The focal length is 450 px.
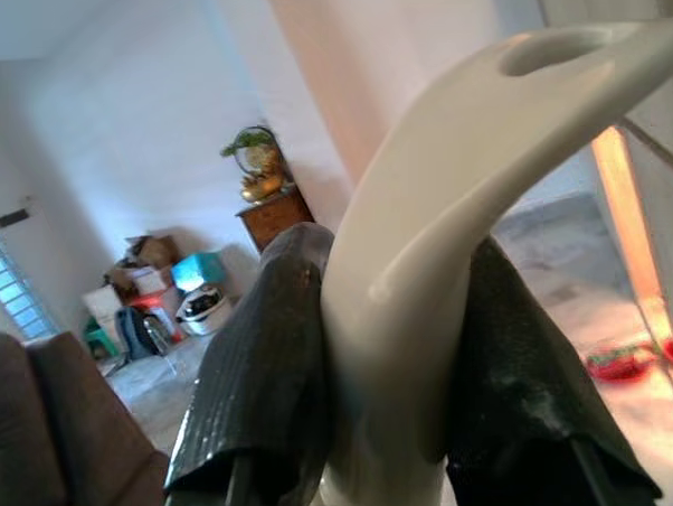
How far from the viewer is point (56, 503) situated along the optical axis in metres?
0.868

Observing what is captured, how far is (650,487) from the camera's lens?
0.234 feet

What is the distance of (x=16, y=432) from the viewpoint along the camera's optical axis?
0.840m

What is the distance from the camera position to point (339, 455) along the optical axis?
0.226 feet

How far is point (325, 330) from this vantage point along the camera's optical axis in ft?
0.213

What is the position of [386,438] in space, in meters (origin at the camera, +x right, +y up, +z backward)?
(0.007, -0.027, -0.065)

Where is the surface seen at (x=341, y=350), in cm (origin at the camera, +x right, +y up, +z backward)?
(0.1, -1.3, -6.2)

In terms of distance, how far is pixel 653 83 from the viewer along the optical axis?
0.068 meters

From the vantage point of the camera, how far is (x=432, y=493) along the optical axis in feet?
0.243

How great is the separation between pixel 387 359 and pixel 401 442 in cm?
1.5

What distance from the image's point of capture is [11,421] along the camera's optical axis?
83.9 cm

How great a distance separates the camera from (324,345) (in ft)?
0.212

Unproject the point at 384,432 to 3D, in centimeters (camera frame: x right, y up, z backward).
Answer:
(0.7, -2.6, -6.5)
